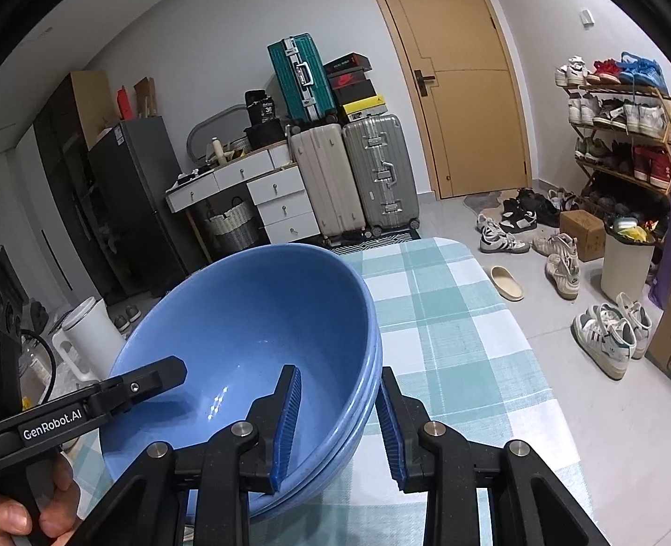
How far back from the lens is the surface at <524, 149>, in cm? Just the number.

252.9

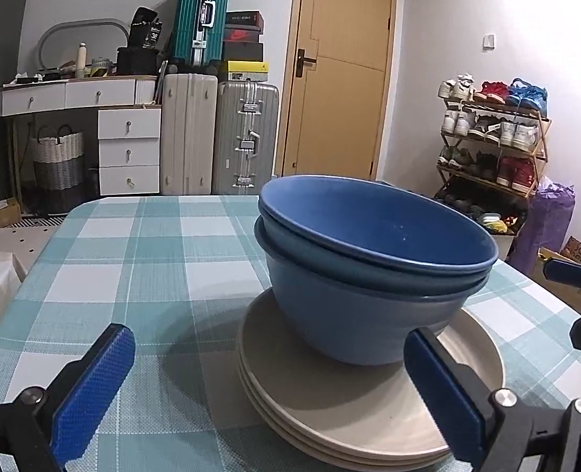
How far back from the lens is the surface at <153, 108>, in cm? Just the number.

195.7

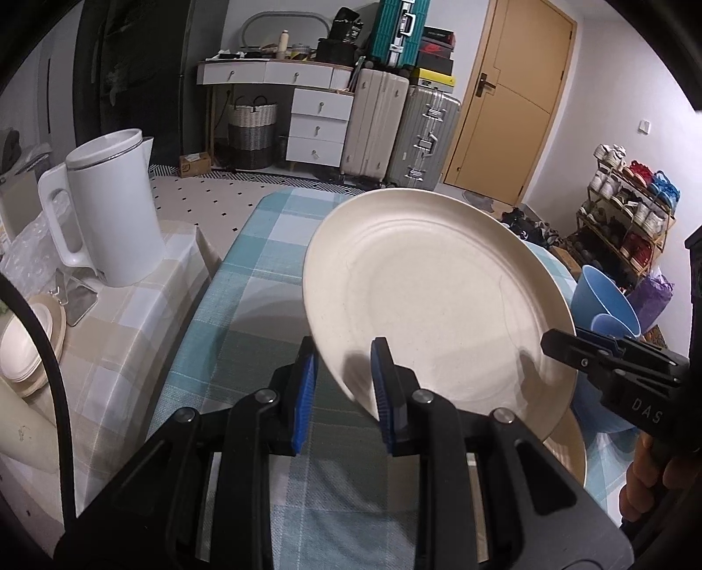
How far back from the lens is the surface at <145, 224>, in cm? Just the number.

42.7

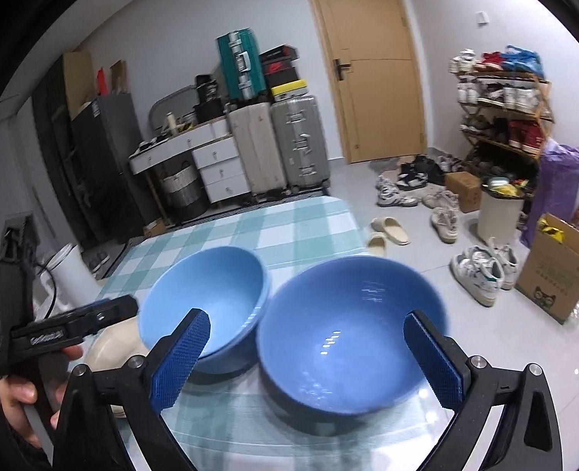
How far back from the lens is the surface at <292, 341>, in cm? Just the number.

27.1

